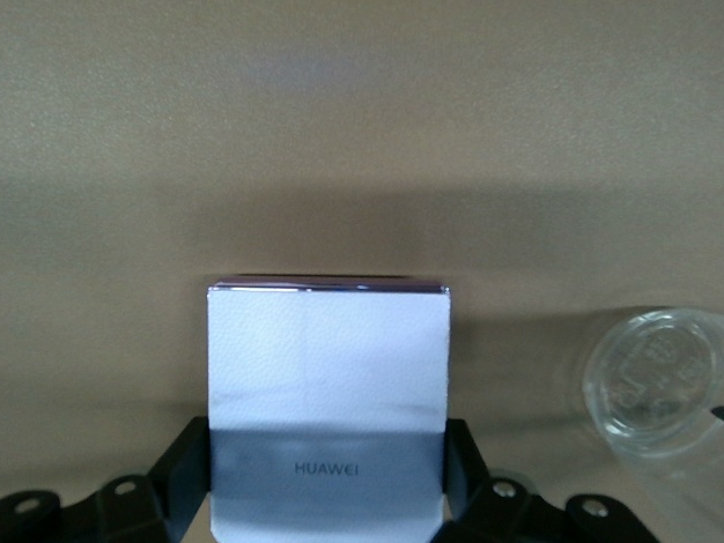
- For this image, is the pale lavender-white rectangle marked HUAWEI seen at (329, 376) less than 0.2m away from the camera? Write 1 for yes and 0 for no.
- 1
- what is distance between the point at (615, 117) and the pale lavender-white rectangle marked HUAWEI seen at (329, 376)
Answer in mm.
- About 133mm
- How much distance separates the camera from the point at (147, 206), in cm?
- About 14.8cm
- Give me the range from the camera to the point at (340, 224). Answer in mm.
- About 155mm
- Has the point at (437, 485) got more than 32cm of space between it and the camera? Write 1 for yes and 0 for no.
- 0
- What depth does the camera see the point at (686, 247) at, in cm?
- About 16.9cm
